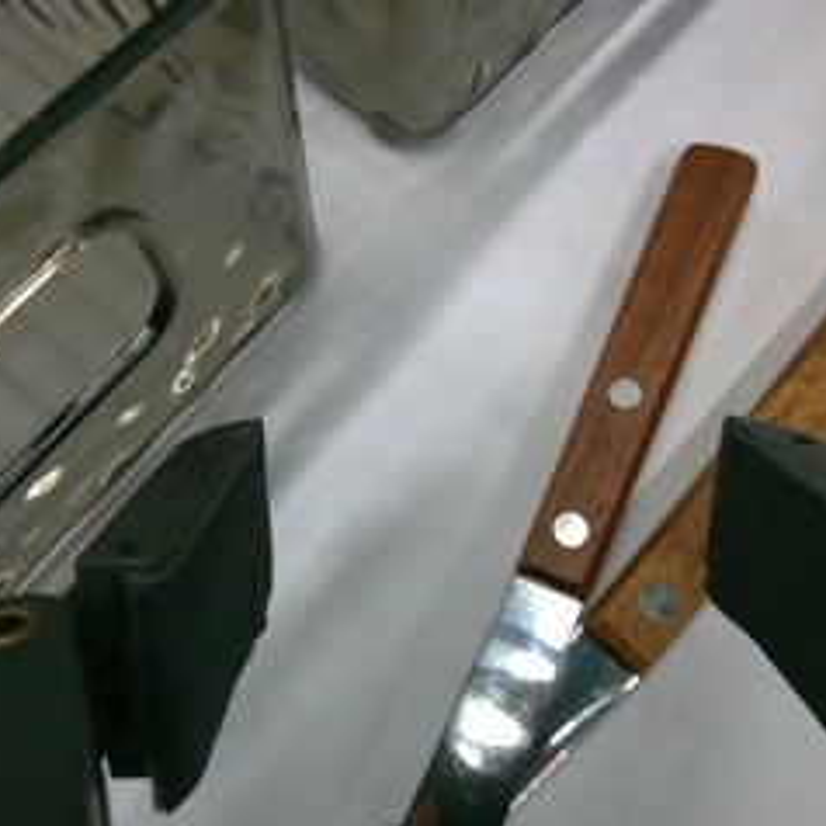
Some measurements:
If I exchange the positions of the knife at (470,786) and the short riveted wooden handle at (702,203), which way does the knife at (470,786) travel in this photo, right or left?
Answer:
Right.
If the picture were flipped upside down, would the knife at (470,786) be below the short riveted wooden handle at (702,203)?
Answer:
No.
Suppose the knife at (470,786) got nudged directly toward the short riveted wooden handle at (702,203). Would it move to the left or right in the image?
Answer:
Right.
